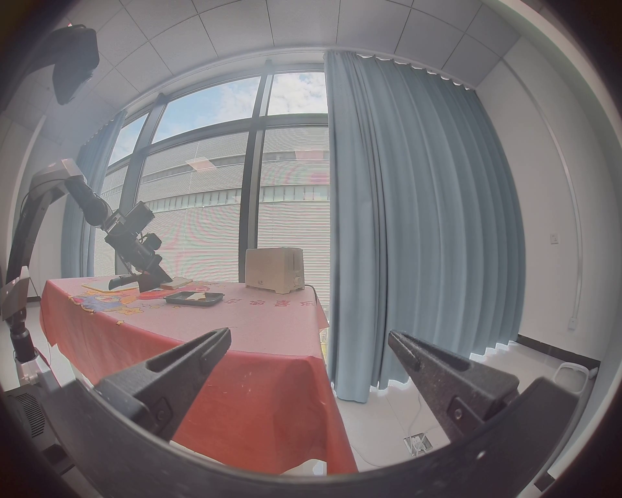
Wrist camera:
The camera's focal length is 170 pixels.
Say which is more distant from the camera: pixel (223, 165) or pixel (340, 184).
pixel (223, 165)

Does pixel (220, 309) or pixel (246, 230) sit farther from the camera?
pixel (246, 230)

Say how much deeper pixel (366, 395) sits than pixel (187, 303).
about 43.3 centimetres

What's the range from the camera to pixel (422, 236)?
about 92.6 centimetres

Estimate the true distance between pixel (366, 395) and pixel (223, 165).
about 188.9 centimetres

